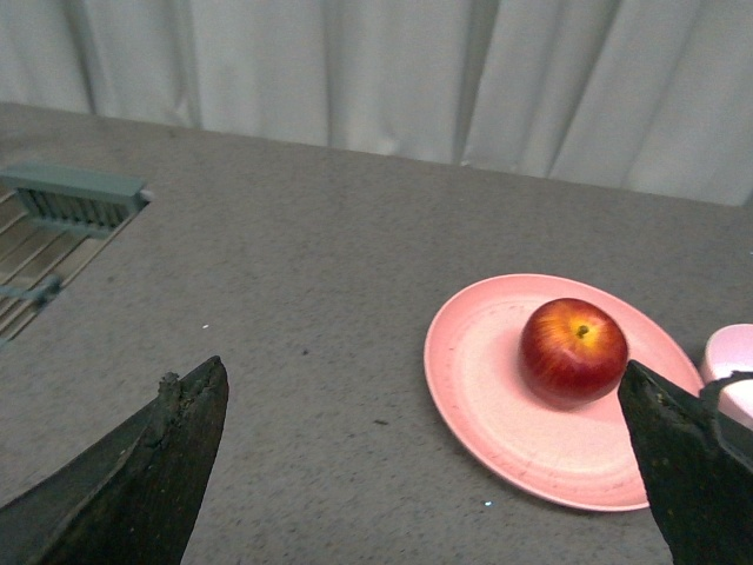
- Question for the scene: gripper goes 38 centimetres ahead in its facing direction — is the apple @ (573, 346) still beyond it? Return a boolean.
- False
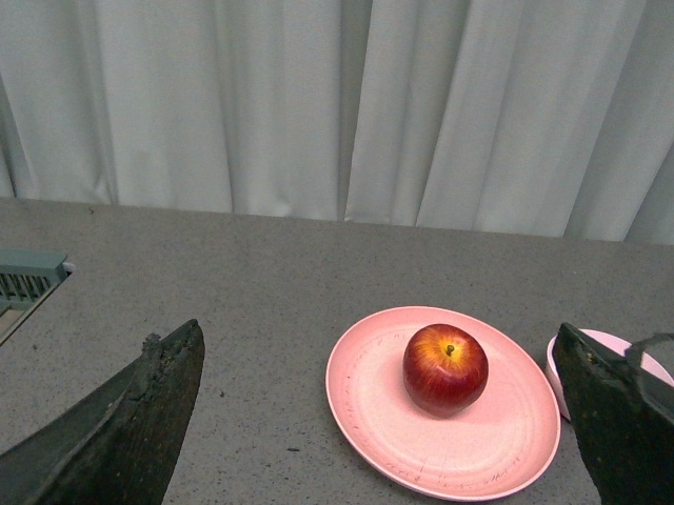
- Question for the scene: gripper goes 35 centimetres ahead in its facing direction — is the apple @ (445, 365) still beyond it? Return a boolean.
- False
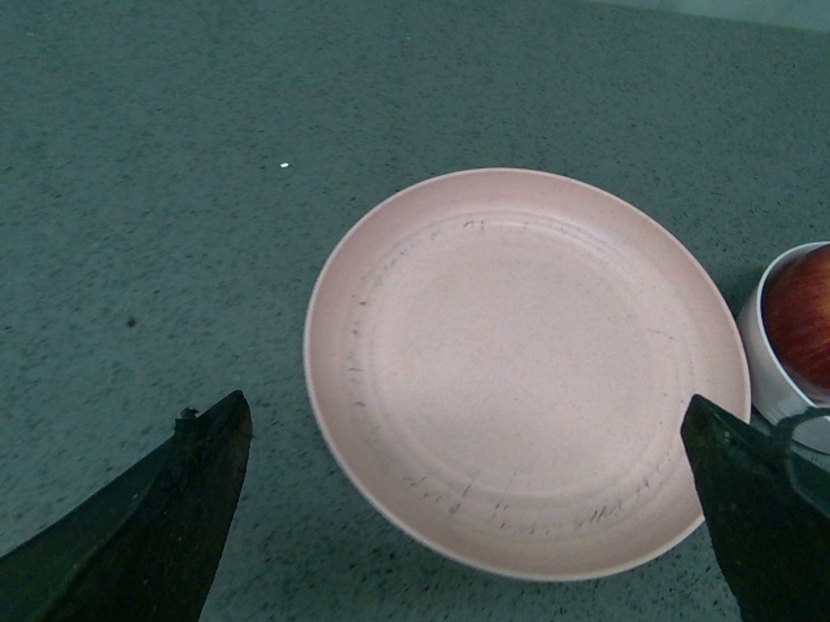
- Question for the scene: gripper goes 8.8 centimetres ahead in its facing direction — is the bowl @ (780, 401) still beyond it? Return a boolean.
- True
